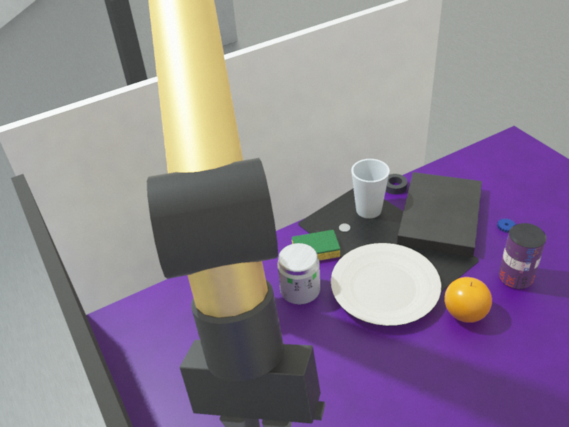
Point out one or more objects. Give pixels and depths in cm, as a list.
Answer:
- jar [299, 273]: 113.3 cm
- box [441, 214]: 131.4 cm
- gear [505, 225]: 131.1 cm

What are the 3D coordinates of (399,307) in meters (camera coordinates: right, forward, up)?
(0.220, 1.164, -0.181)

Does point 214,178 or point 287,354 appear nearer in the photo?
point 214,178

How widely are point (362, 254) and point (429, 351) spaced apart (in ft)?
0.832

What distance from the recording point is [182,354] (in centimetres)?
112.3

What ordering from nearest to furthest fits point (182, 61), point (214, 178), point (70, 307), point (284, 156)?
1. point (214, 178)
2. point (182, 61)
3. point (70, 307)
4. point (284, 156)

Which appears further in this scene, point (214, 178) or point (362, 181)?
point (362, 181)

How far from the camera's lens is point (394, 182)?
4.763 ft

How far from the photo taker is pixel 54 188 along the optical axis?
1.393 m

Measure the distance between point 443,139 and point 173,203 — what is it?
101.29 inches

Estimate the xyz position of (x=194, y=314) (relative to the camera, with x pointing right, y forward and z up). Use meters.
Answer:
(-0.070, 0.475, -0.079)

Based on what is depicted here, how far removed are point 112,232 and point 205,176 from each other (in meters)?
1.181

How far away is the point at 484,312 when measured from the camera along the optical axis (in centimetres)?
109.5

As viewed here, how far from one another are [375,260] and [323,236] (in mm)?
121

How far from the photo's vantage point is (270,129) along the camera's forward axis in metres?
1.621

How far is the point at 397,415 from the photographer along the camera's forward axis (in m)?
1.005

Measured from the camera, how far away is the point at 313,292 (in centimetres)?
117.9

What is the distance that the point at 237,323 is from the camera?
460 millimetres
